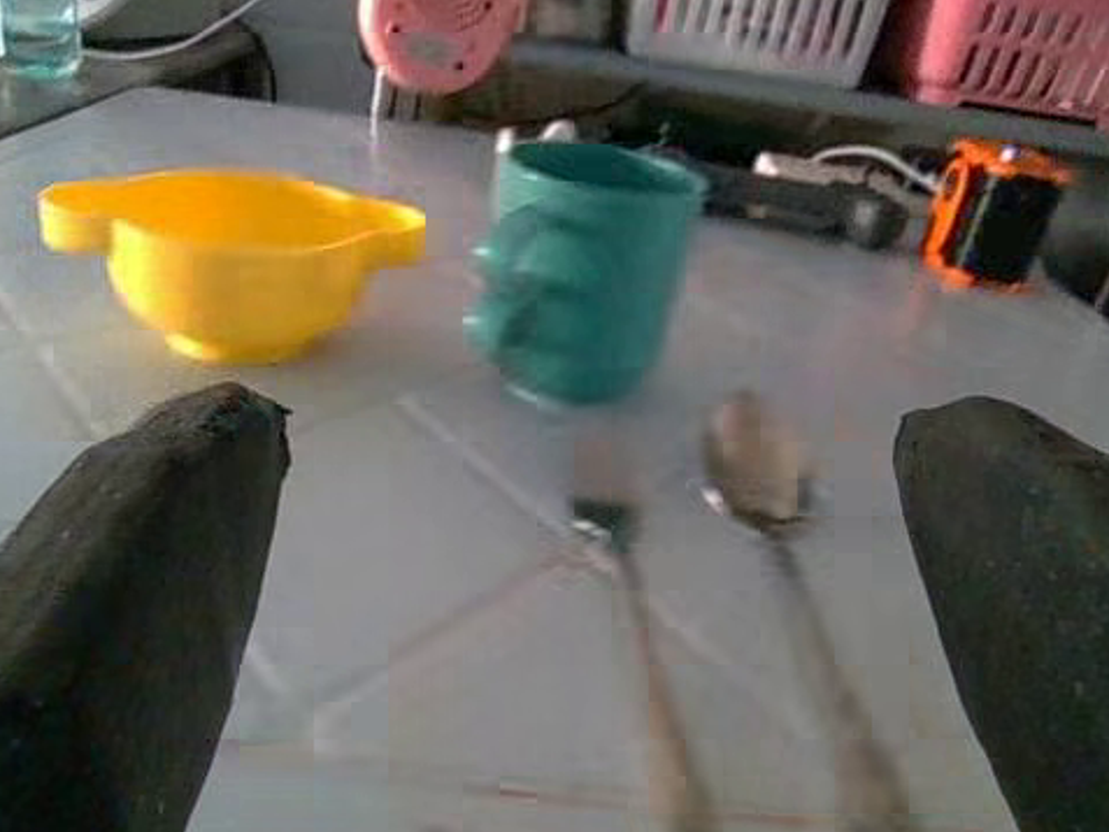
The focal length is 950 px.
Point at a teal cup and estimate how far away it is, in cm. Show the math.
Pixel: (580, 259)
Edges: (480, 248), (674, 296)
Span in the image = sqrt((674 - 480)**2 + (296 - 248)**2) = 200 px
Real span ~ 7.7 cm
Depth = focal length * real span / span in the image = 950 * 7.7 / 200 = 36.6 cm
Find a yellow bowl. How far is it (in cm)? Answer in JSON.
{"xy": [240, 263], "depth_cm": 33.1}
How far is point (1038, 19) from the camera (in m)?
0.786
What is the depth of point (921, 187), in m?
0.760
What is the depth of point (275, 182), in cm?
41.5
